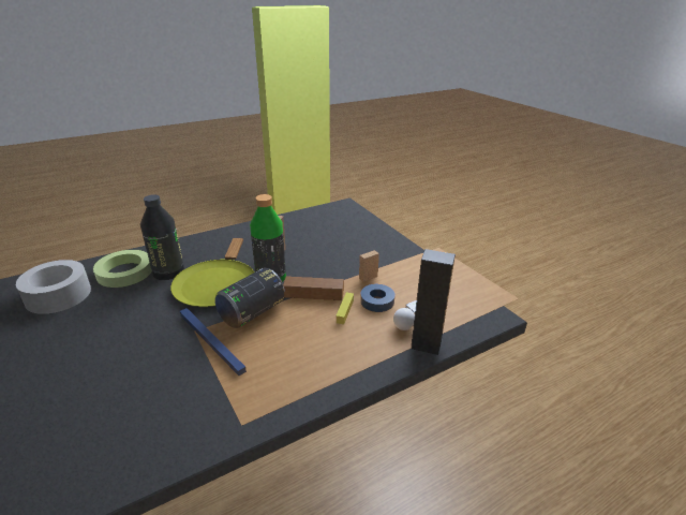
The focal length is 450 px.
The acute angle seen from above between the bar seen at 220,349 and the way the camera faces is 43°.
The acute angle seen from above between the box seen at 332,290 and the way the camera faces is 86°.
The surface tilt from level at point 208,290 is 0°.
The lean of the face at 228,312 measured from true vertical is 0°.
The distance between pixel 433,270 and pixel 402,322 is 14.9 cm.
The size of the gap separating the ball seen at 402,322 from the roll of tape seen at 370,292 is 3.6 cm.
